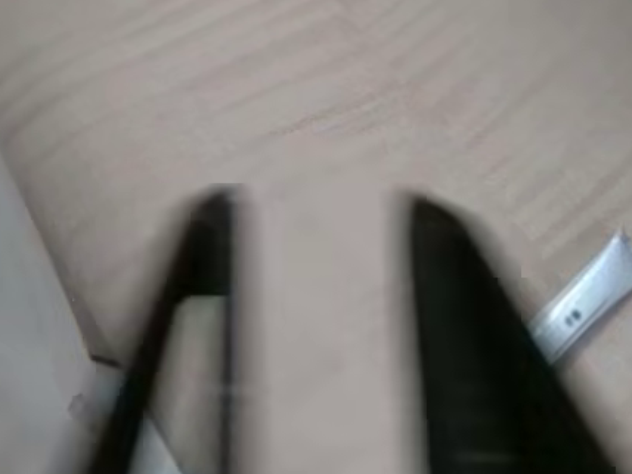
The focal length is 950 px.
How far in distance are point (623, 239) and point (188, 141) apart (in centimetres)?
14.0

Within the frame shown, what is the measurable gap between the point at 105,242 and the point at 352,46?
0.346 ft

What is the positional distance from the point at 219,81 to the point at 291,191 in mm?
51

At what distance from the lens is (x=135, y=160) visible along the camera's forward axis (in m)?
0.32

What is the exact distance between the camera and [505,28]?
317 millimetres

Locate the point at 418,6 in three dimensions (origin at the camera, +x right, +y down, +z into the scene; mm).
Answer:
(34, -78, 326)

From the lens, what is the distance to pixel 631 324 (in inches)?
10.95

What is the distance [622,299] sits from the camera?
0.28m

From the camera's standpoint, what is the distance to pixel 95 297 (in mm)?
303

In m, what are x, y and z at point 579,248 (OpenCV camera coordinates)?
(0.076, 0.004, 0.284)

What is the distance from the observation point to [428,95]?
0.31 metres

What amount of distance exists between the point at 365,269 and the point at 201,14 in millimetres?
115

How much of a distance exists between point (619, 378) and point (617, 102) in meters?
0.09

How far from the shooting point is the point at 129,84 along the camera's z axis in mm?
331

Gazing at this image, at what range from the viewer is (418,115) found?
309 millimetres

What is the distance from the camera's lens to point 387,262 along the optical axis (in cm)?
29.2

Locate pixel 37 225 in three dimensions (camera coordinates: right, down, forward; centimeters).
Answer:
(-9.5, -0.4, 31.9)
